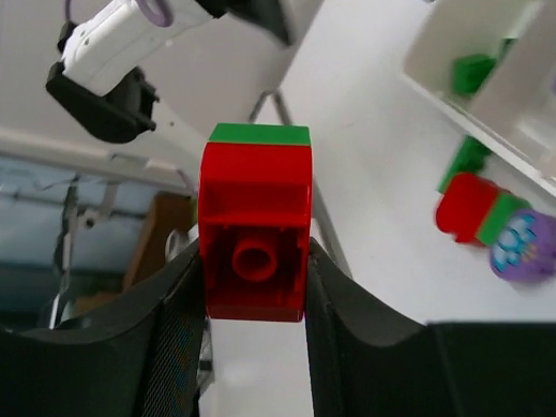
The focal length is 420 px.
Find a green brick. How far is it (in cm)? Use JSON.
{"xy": [226, 132], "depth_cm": 13.7}
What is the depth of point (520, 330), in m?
0.034
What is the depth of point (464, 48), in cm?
42.4
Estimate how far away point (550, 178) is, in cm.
28.0
